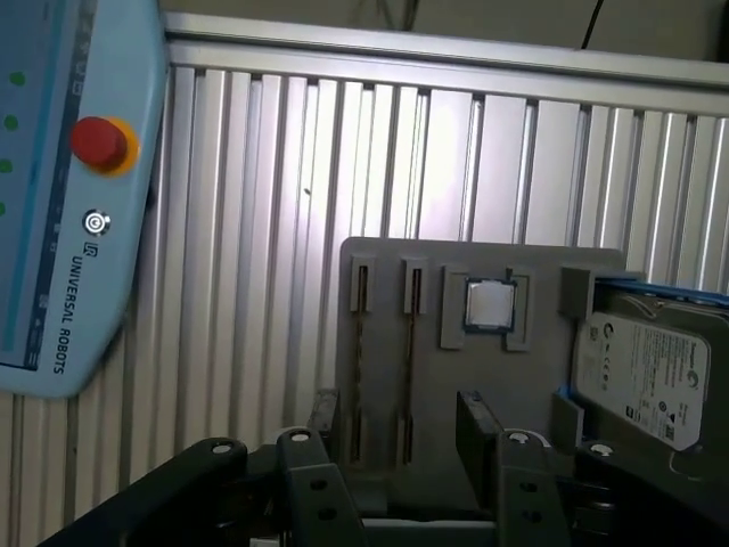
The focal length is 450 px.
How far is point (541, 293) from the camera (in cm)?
32.3
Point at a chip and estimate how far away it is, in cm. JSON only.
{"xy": [490, 305], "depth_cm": 31.2}
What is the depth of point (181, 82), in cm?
31.4
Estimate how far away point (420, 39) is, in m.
0.314
